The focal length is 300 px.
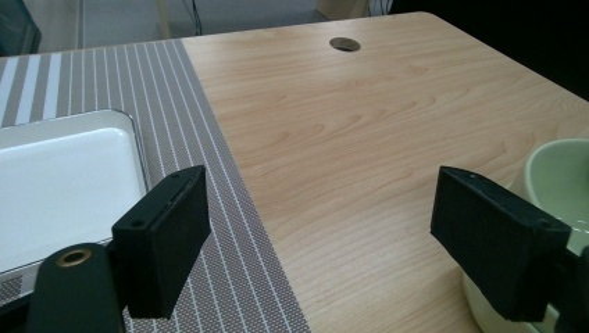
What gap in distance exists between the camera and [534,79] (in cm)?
45.0

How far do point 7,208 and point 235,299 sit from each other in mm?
194

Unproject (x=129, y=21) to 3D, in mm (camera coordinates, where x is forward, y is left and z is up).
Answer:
(1865, 1027, 907)

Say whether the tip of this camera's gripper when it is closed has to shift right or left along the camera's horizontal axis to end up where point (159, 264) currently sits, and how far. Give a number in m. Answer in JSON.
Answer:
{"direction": "left", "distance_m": 0.038}

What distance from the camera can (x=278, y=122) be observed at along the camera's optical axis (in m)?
0.329

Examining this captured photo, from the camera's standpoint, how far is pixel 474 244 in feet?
0.246

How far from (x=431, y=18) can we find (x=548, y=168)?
51.0 centimetres

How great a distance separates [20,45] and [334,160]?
1.659 m

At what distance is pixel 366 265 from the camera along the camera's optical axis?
0.744 feet

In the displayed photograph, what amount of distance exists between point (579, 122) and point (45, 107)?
63.1cm

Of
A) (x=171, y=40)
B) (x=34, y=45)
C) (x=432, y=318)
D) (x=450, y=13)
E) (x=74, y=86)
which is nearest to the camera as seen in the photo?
(x=432, y=318)

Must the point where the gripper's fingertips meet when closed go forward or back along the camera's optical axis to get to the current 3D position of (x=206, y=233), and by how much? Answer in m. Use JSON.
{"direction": "back", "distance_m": 0.026}

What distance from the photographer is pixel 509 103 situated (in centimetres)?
39.9

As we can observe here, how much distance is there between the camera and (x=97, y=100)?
32.9cm

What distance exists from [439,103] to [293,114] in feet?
0.631

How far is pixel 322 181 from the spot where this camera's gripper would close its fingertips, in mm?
166

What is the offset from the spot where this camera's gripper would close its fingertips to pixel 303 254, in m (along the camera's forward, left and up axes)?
(0.114, 0.003, -0.059)

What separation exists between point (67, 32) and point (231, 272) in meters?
2.125

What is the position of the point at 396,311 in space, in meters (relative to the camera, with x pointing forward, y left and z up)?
(0.206, -0.070, -0.100)

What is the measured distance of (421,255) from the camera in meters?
0.236

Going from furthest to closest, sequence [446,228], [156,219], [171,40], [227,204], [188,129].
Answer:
[171,40], [188,129], [227,204], [446,228], [156,219]

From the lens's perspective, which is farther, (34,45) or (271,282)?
(34,45)

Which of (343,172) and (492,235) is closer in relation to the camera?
(492,235)

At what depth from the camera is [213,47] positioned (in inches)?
16.96

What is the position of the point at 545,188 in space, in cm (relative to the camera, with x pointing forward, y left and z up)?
(18.4, -15.4, -1.3)

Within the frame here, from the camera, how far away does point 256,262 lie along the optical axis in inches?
8.64

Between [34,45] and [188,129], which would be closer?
[188,129]
